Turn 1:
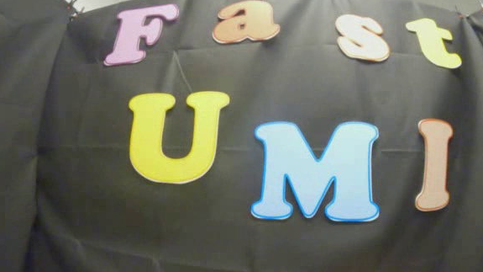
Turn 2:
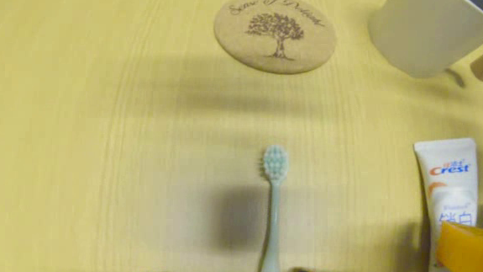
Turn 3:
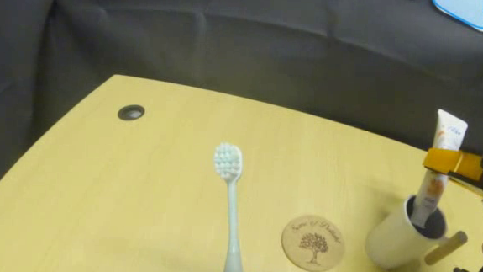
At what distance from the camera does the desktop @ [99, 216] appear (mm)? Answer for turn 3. approx. 361 mm
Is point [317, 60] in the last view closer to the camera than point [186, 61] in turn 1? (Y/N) Y
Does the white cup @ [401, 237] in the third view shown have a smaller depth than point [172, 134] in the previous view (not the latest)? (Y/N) N
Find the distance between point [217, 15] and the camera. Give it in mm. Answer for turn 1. approx. 1117 mm
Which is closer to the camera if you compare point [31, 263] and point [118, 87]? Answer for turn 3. point [31, 263]
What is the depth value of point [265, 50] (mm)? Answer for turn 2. approx. 158 mm
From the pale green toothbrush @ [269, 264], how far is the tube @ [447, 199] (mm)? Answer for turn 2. approx. 114 mm
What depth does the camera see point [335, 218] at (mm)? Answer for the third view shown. approx. 440 mm
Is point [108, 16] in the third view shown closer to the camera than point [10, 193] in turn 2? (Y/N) N
